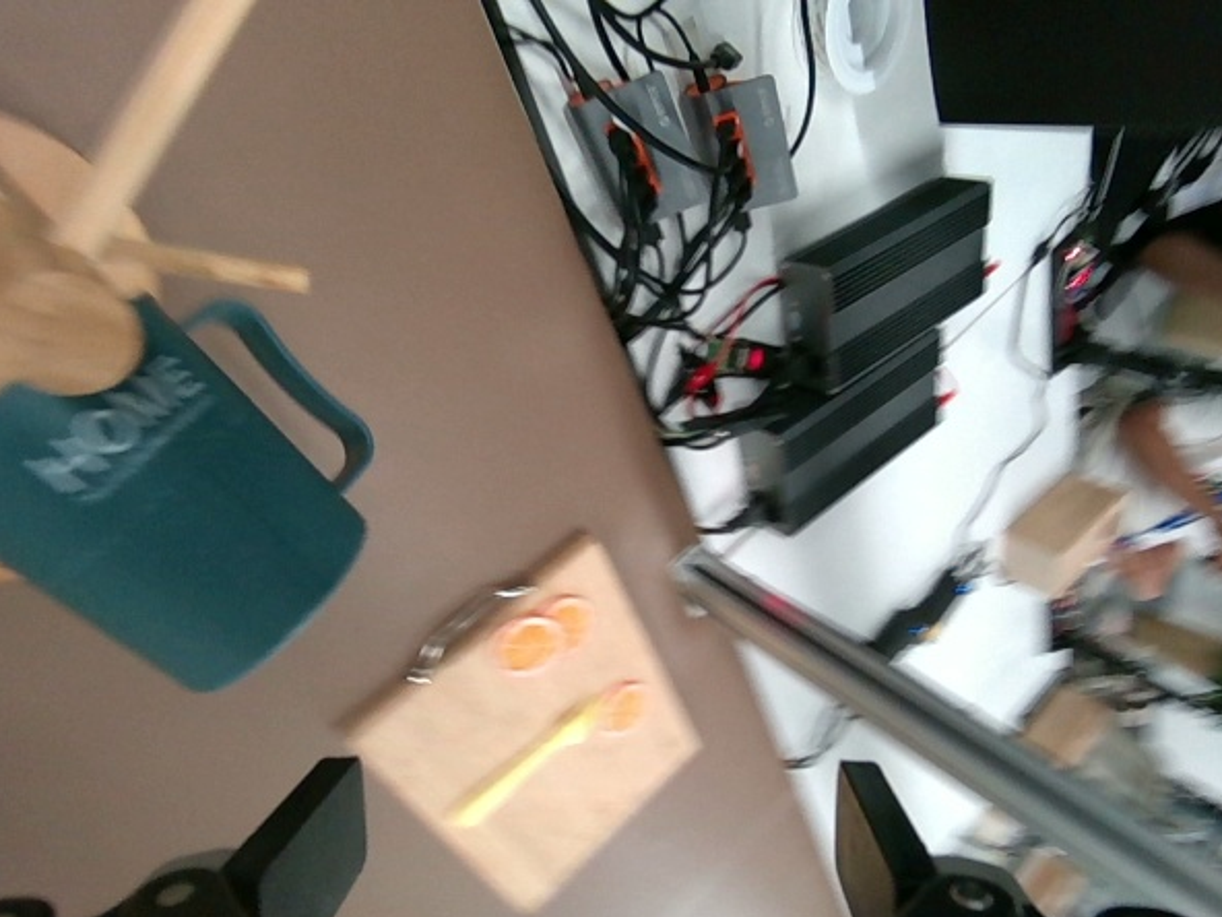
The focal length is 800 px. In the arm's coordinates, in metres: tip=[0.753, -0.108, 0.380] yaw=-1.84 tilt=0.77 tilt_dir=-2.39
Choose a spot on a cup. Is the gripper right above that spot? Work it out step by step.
Cup: pixel (157, 519)
Where the gripper would land: (179, 385)
Gap right in the image ~ -0.051 m
Gap up in the image ~ 0.044 m (measured parallel to the ground, though from here the point appears below the landing spot)
Image right, in the arm's axes = (cos(yaw), sin(yaw)) = (cos(-1.84), sin(-1.84)) = (-0.266, -0.964)
Image up, in the arm's axes = (-sin(yaw), cos(yaw)) = (0.964, -0.266)
Move = gap right * image right + gap up * image up = -0.051 * (-0.266, -0.964) + 0.044 * (0.964, -0.266) = (0.056, 0.037) m
New position = tip + move = (0.753, -0.108) + (0.056, 0.037) = (0.809, -0.071) m
Length of the move = sqrt(0.056**2 + 0.037**2) = 0.067 m
Lined up (within 0.02 m)? 0.067 >= 0.02, so no
